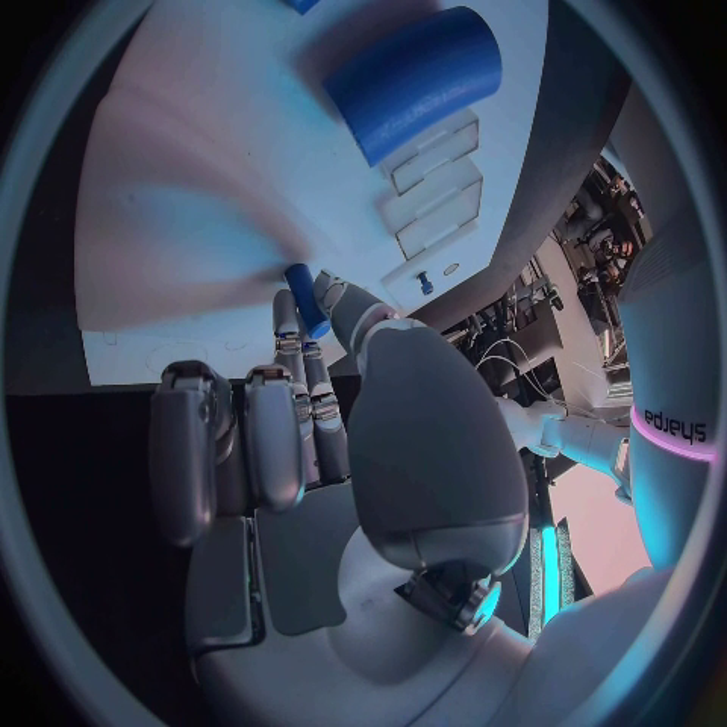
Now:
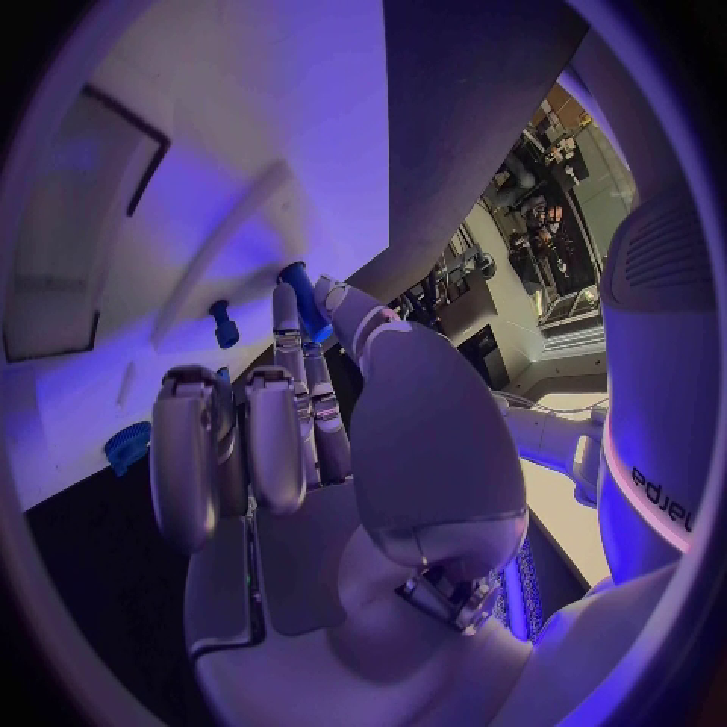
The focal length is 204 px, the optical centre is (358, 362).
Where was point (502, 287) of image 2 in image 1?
[569, 322]
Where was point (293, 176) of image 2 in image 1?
[472, 226]
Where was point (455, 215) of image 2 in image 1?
[529, 249]
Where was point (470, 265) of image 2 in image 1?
[538, 296]
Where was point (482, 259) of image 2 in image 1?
[550, 290]
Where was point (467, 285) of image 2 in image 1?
[534, 315]
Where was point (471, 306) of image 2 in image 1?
[537, 336]
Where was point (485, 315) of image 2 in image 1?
[550, 348]
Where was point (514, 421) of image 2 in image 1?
[568, 427]
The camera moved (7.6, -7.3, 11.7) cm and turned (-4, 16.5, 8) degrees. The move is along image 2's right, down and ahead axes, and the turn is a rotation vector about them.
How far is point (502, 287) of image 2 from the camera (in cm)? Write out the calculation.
Same point in image 1: (569, 322)
Lens distortion: too large to triangulate
Estimated depth ≈ 241.2 cm
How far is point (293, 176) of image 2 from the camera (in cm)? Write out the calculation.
Same point in image 1: (472, 226)
Lens distortion: too large to triangulate
Estimated depth ≈ 7.1 cm
